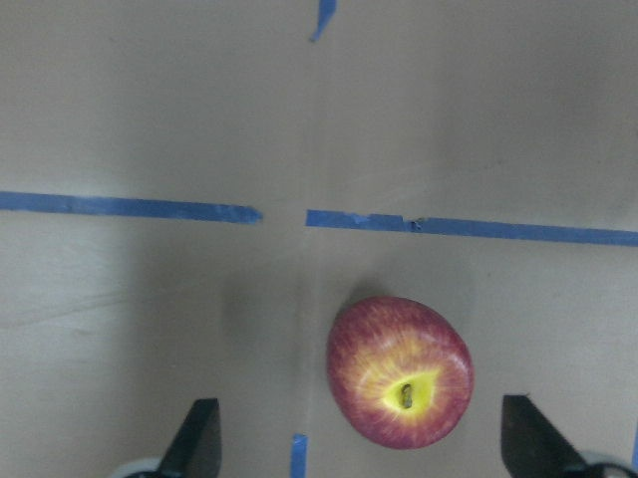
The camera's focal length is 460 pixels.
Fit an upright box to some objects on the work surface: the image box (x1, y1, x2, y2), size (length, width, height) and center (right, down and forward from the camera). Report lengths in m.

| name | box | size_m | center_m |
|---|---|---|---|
| red apple | [327, 297, 474, 449] | [0.071, 0.069, 0.064] | [0.039, 0.067, 0.258] |

